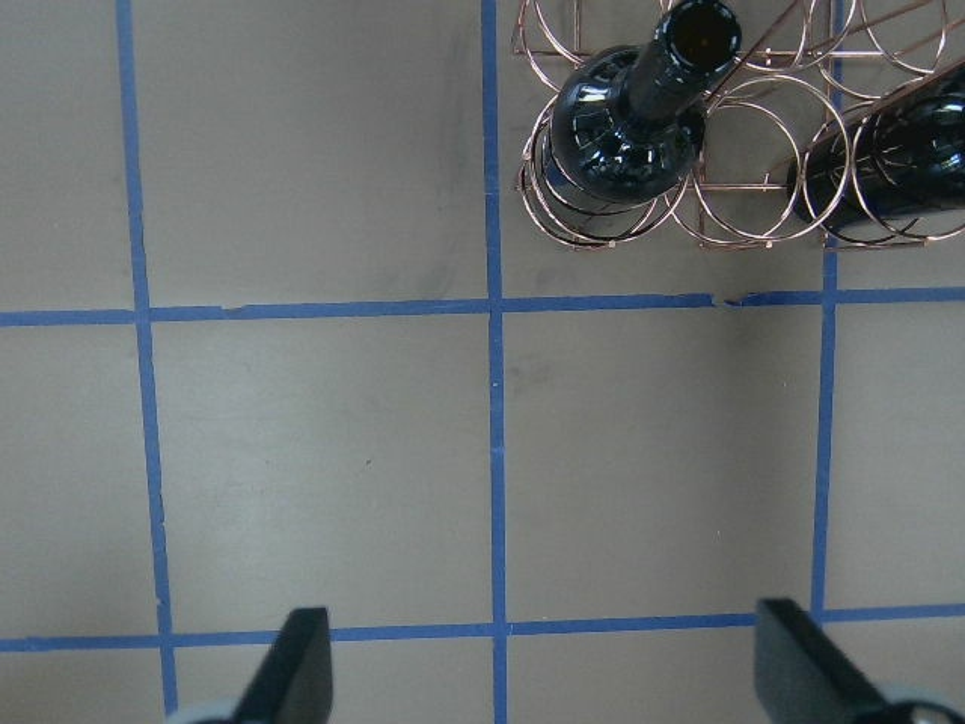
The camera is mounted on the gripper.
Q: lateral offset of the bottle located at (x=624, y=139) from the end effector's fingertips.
1.9 in to the right.

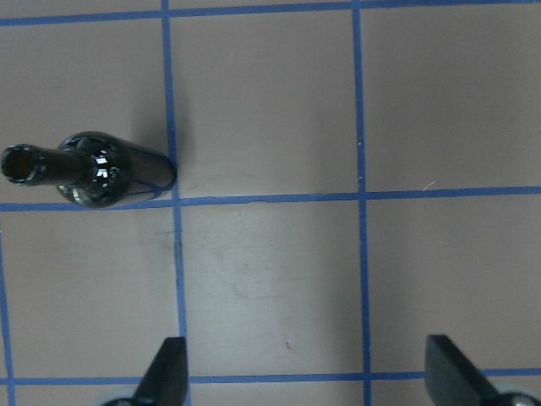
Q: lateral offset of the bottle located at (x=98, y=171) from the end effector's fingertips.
6.4 in to the left.

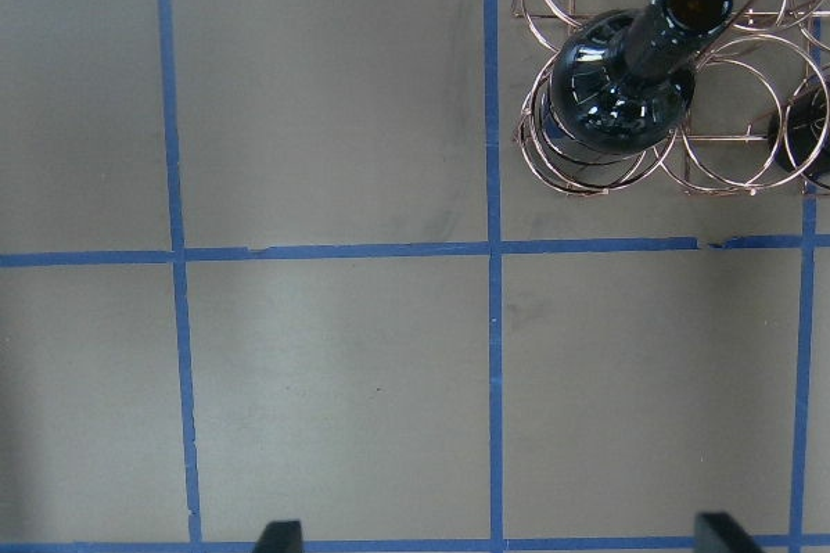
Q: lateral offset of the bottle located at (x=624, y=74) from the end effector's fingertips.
2.6 in to the right.

